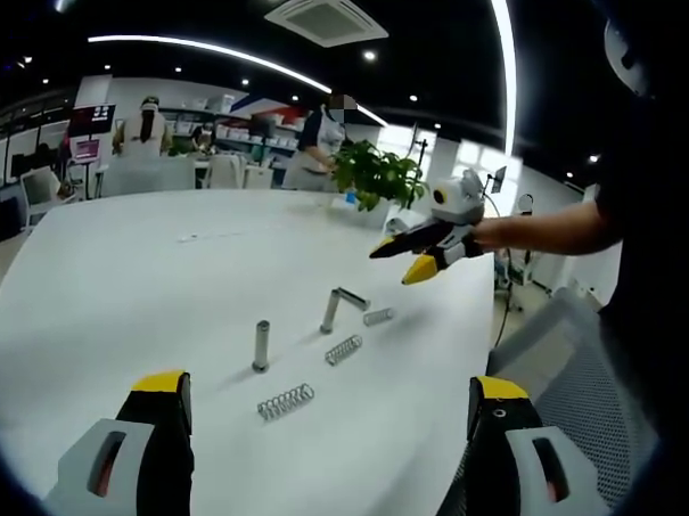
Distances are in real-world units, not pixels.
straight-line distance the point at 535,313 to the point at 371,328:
268 millimetres
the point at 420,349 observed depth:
302 millimetres
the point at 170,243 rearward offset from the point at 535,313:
114 millimetres
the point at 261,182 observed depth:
2990 millimetres
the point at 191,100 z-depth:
3165 millimetres
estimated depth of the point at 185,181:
1018 millimetres
